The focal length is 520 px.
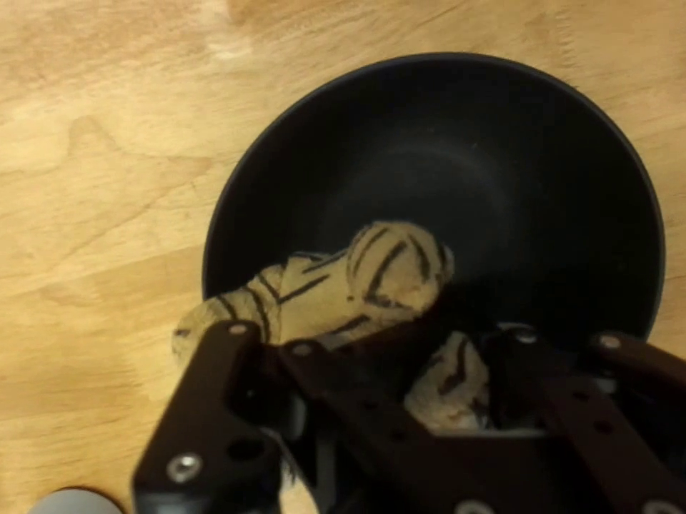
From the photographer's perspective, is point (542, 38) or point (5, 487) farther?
point (5, 487)

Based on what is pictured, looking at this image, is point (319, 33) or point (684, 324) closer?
point (319, 33)

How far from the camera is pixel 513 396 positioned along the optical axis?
0.120 meters

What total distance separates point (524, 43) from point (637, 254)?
0.106 meters

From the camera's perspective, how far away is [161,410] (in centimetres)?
28.7

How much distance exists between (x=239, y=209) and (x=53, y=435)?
19.2 centimetres

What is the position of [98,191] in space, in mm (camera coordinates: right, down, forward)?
(-116, -31, 249)

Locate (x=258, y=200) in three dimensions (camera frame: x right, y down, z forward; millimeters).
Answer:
(-34, -23, 211)

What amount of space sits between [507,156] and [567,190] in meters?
0.031

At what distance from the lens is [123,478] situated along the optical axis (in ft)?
0.986

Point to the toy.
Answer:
(315, 299)

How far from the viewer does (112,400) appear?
11.19 inches

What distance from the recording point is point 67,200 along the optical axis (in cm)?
25.0

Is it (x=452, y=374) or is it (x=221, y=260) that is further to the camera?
(x=221, y=260)

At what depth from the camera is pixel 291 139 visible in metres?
0.195

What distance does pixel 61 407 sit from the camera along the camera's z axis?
28.6 cm

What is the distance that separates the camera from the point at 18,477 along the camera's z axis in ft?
0.984

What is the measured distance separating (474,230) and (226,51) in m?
0.141
